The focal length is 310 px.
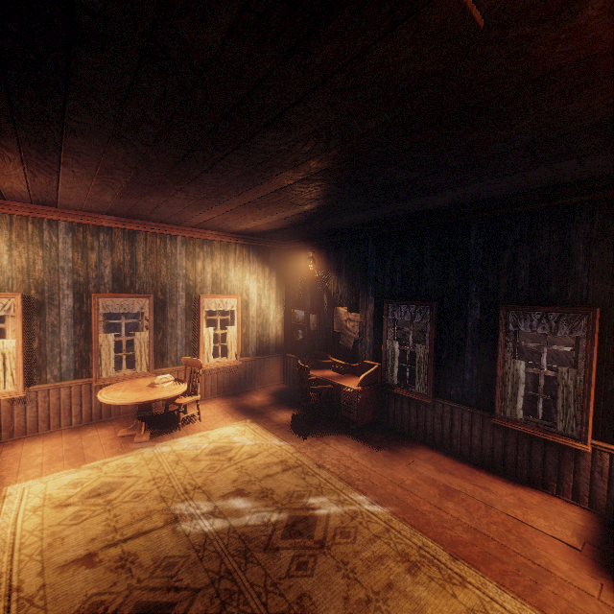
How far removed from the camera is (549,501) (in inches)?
153

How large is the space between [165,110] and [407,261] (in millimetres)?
4438

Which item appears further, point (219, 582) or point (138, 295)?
point (138, 295)

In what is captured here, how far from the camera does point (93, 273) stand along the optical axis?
577 centimetres

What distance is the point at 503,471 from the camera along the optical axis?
14.6ft

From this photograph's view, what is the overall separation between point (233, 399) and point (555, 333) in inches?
246

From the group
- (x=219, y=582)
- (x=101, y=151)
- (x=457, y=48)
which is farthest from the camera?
(x=101, y=151)

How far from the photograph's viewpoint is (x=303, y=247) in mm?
7922

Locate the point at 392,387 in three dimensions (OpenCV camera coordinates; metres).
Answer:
(1.62, 1.52, 5.81)

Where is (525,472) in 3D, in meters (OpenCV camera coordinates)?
(3.01, 2.28, 4.23)

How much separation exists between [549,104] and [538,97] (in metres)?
0.15

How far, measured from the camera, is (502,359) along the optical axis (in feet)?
14.4

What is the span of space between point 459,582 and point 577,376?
9.03ft

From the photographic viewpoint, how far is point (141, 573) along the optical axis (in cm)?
274

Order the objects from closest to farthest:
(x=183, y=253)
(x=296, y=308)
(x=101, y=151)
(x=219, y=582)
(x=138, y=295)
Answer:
1. (x=219, y=582)
2. (x=101, y=151)
3. (x=138, y=295)
4. (x=183, y=253)
5. (x=296, y=308)

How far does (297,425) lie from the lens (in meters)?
5.95

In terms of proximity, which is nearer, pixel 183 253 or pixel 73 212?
pixel 73 212

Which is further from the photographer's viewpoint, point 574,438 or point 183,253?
point 183,253

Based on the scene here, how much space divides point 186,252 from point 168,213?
1.39 metres

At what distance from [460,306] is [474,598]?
139 inches

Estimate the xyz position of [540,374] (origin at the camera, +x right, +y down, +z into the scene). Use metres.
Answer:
(3.12, 0.90, 4.11)

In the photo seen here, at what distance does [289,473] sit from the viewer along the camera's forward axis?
428 centimetres

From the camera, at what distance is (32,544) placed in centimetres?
303
